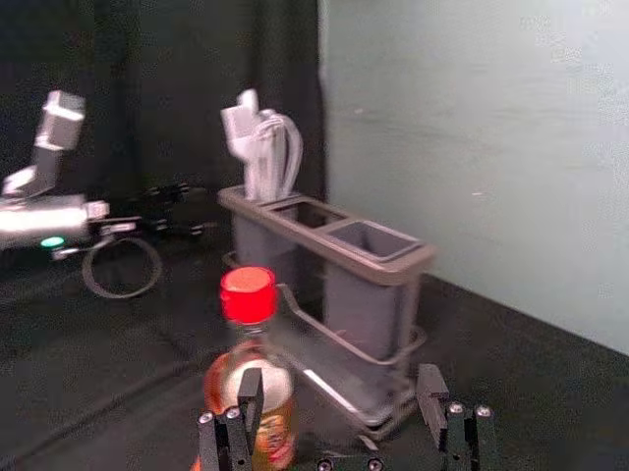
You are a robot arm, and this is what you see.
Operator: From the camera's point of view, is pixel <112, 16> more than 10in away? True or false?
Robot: True
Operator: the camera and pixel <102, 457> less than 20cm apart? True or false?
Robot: False
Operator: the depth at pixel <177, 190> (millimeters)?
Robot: 533mm
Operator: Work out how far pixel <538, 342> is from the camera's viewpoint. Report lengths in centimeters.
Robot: 44.0cm
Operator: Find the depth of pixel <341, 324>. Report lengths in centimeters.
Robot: 32.5cm
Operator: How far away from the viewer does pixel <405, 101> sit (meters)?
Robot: 0.855m
